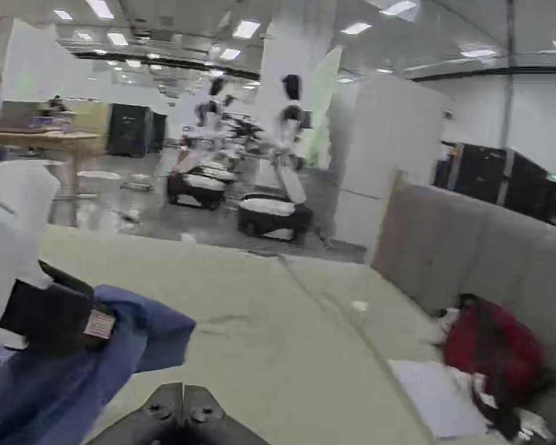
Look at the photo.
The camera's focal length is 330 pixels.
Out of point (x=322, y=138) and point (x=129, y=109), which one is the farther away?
point (x=129, y=109)
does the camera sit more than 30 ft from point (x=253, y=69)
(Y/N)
N.
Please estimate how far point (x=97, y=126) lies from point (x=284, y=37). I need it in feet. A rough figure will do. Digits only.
15
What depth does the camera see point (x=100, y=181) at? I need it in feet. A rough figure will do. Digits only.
7
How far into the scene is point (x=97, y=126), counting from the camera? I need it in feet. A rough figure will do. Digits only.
22
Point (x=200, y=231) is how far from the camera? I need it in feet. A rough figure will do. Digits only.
10
